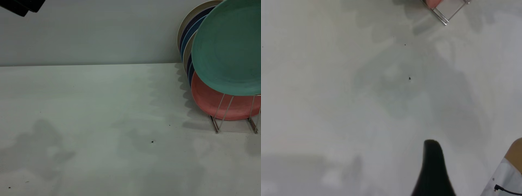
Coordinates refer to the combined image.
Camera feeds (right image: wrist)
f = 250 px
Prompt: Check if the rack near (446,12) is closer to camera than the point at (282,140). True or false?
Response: False

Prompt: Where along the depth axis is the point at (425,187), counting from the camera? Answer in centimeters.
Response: 8.7

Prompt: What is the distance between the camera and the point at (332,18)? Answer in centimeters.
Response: 43.5

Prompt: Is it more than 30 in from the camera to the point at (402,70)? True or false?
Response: False

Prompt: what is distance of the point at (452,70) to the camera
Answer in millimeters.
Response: 499

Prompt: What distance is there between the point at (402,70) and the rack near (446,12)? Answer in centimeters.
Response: 17.0

